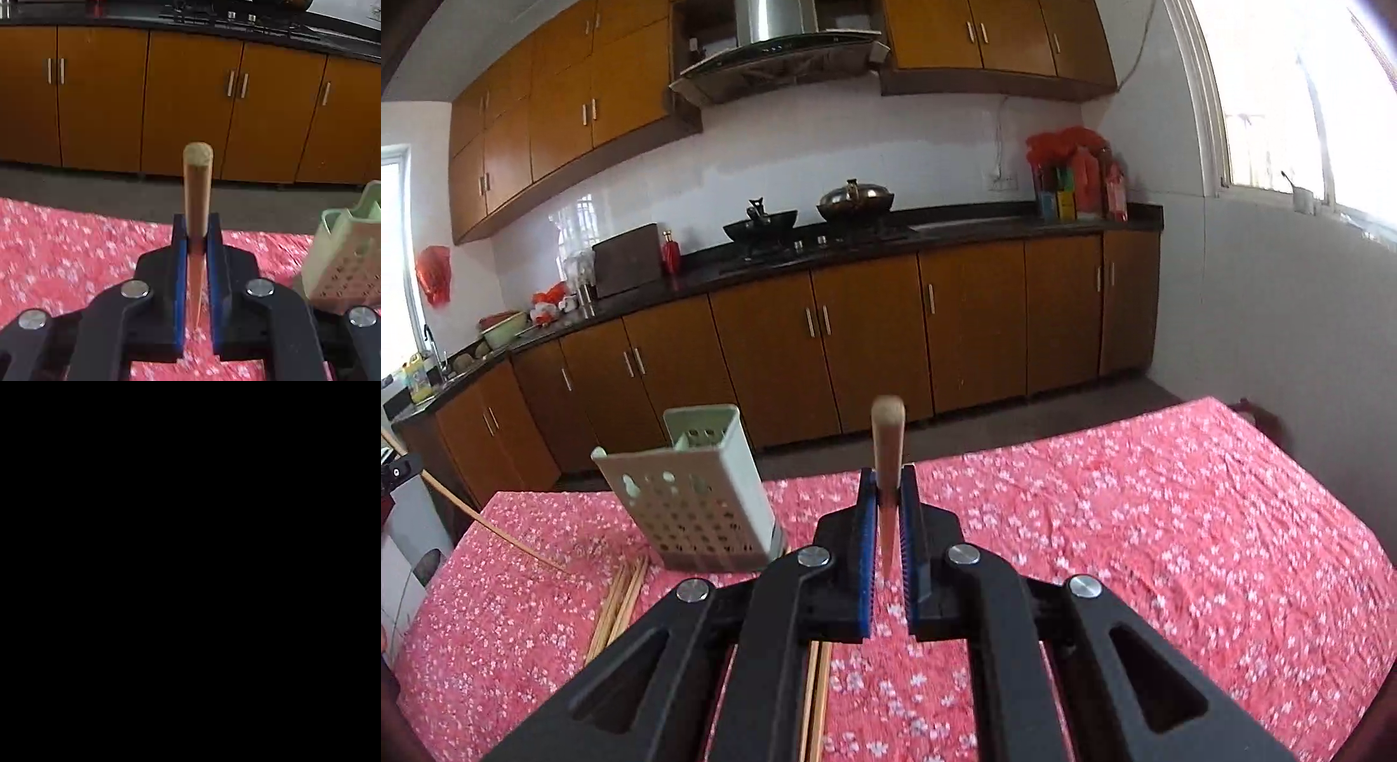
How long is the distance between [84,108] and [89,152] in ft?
0.728

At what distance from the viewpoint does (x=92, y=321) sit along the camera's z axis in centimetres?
6.8

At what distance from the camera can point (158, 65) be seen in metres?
1.241

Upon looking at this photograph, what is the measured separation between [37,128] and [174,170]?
26.19 inches

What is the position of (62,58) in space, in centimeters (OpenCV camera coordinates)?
(-52.5, -51.9, 119.6)

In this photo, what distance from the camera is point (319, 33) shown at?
58.47 inches

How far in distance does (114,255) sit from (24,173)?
133.4cm

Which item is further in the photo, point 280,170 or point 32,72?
point 280,170

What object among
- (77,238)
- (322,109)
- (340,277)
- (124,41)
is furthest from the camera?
(322,109)

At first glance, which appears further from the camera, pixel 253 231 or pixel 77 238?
pixel 253 231

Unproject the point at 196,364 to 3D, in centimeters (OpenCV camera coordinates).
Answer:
(0.5, 16.5, 28.1)

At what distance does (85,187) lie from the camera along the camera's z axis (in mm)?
1487

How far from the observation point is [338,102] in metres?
1.360

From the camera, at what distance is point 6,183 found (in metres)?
1.409

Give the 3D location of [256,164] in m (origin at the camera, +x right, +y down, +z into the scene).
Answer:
(0.311, -0.120, 1.539)

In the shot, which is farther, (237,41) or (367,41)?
(367,41)

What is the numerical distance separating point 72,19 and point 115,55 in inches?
9.14

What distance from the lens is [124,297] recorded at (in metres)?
0.077

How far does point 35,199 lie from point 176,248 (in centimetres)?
143.3

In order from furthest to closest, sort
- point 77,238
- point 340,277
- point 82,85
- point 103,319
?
point 82,85, point 77,238, point 340,277, point 103,319

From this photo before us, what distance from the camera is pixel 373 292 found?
1.067 ft

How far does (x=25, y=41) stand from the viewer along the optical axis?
1.140m

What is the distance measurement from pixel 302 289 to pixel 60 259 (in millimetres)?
274
